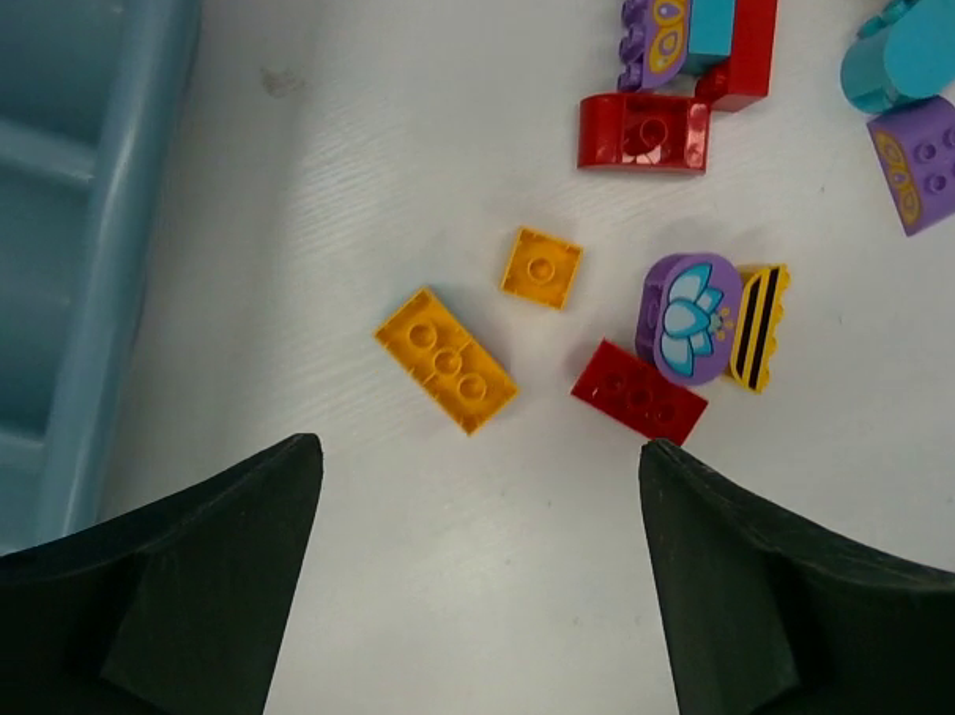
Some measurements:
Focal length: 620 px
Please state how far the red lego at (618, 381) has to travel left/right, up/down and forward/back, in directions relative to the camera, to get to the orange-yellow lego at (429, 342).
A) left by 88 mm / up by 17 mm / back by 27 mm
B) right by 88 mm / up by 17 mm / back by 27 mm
A
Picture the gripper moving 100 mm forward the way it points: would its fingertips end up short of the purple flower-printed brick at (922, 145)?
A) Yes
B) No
A
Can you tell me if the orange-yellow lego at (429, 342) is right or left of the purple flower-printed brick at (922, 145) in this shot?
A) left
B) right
A
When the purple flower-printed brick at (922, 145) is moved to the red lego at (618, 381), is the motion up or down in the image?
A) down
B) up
A
